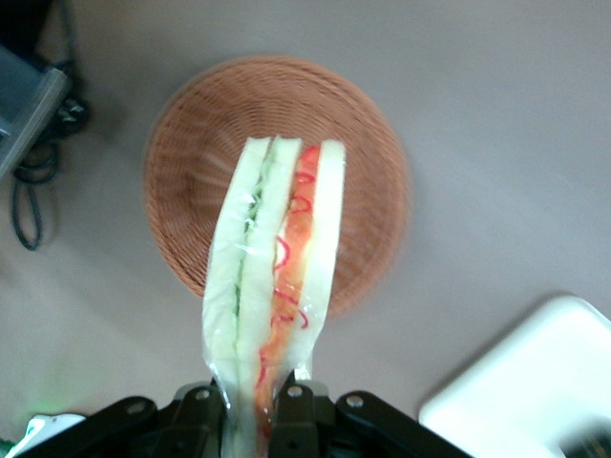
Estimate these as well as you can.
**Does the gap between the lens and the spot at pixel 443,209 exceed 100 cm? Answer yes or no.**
no

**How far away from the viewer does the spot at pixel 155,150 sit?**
About 40.4 cm from the camera.

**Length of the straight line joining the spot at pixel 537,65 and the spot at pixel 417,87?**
approx 11.8 cm

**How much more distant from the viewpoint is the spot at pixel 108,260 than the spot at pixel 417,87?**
Just about 11.5 cm.

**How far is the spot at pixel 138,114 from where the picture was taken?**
44.7 cm, roughly.

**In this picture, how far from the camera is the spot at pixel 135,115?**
It's about 44.8 cm away.

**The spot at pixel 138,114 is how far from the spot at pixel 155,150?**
The distance is about 7.8 cm.

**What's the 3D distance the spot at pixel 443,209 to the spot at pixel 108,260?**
About 44.3 cm apart.

